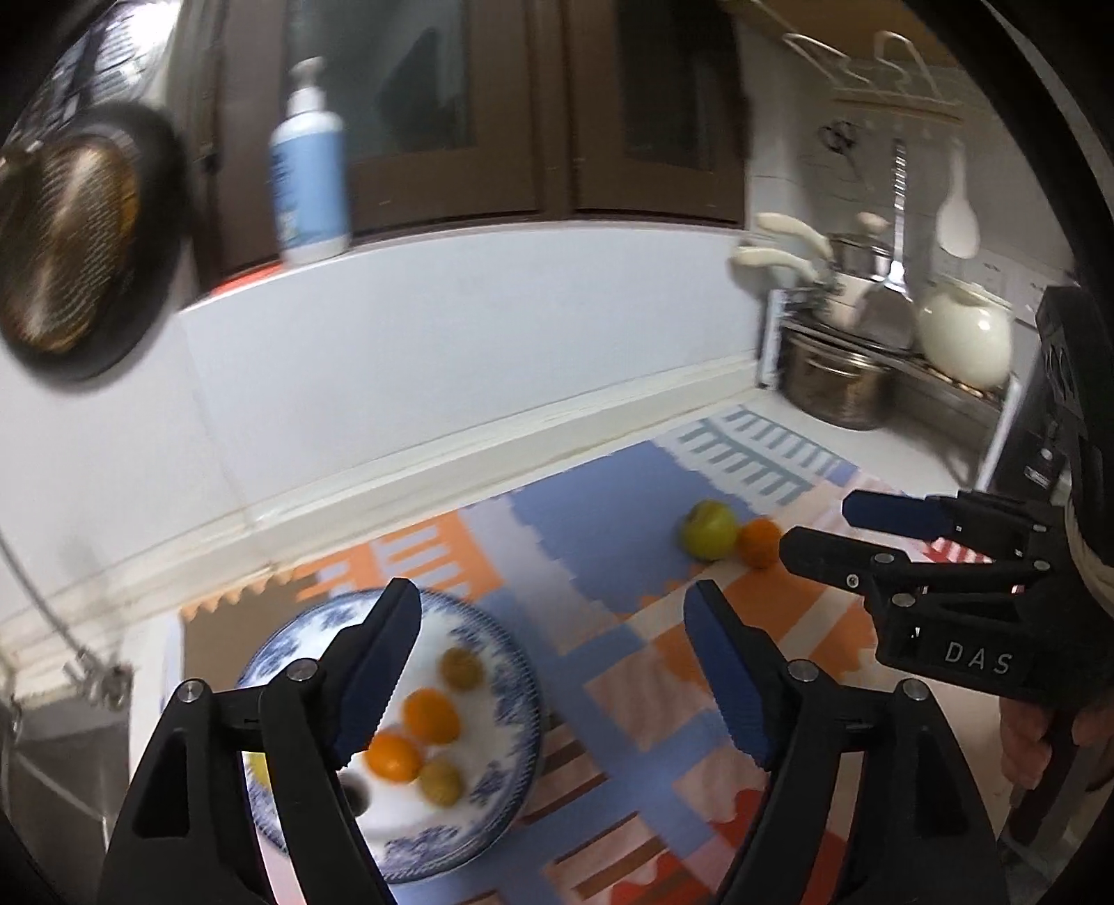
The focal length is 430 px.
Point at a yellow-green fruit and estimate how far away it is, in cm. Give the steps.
Position in the image: (709, 529)
Edges: (700, 559), (718, 500)
Apparent size = √((718 − 700)² + (559 − 500)²) = 62 px
Real size ≈ 4.8 cm
Depth = focal length × real size ÷ apparent size = 430 × 4.8 ÷ 62 = 33.3 cm
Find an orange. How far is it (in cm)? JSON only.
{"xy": [431, 718], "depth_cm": 20.1}
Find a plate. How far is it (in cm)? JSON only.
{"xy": [496, 787], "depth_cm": 18.0}
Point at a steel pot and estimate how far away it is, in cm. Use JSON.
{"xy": [841, 388], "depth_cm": 48.7}
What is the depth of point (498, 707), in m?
0.225
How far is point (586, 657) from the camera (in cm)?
26.1
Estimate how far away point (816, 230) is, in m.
0.538
